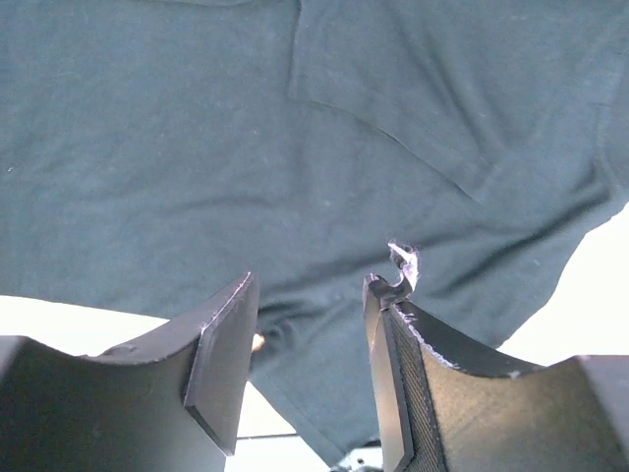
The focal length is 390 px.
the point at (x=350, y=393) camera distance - 343 millimetres
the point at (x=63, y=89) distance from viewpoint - 281 millimetres
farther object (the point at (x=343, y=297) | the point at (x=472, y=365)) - The point at (x=343, y=297)
